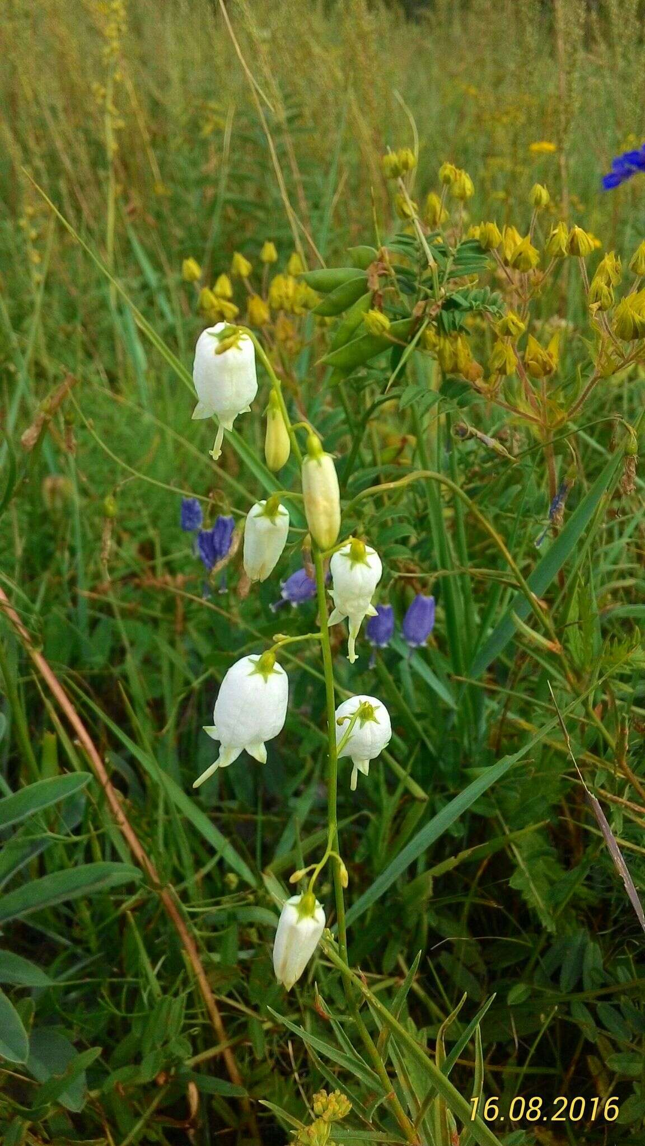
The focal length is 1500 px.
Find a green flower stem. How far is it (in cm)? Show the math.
Location: (330, 743)
Opposite edges: (316, 546), (343, 956)
Apparent size = √((343 - 316)² + (956 - 546)²) = 411 px
Physical size ≈ 6.4 cm
Depth = focal length × physical size / apparent size = 1500 × 6.4 / 411 = 23.4 cm
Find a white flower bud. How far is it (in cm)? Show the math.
Location: (248, 710)
Opposite edges: (197, 786), (272, 653)
Apparent size = √((272 - 197)² + (786 - 653)²) = 153 px
Physical size ≈ 2.3 cm
Depth = focal length × physical size / apparent size = 1500 × 2.3 / 153 = 22.5 cm
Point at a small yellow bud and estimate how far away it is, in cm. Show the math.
Location: (320, 494)
Opposite edges: (314, 435), (327, 548)
Apparent size = √((327 - 314)² + (548 - 435)²) = 114 px
Physical size ≈ 1.6 cm
Depth = focal length × physical size / apparent size = 1500 × 1.6 / 114 = 21.1 cm
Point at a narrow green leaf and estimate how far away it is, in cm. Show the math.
Location: (548, 564)
Opposite edges: (475, 676), (622, 451)
Apparent size = √((622 - 475)² + (676 - 451)²) = 269 px
Physical size ≈ 5.6 cm
Depth = focal length × physical size / apparent size = 1500 × 5.6 / 269 = 31.2 cm
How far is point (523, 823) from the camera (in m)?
0.305
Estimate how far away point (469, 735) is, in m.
0.337
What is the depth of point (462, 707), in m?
0.337
